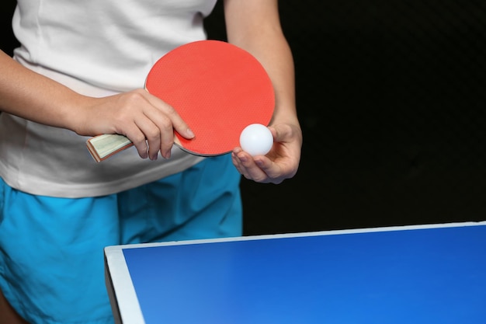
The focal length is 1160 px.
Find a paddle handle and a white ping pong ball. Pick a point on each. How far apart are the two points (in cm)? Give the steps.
Paddle handle: at (107, 145), depth ≈ 138.0 cm
White ping pong ball: at (256, 139), depth ≈ 140.2 cm
Gap in the image plane ≈ 17.8 cm
Depth gap = 140.2 - 138.0 = 2.2 cm
Straight-line distance = sqrt(gap in the image plane^2 + depth gap^2) = sqrt(17.8^2 + 2.2^2) = 17.9 cm
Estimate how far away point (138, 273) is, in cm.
135.2
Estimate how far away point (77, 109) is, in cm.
142.4
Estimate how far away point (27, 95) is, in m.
1.429
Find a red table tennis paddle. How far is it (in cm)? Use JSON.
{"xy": [204, 96], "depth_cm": 148.5}
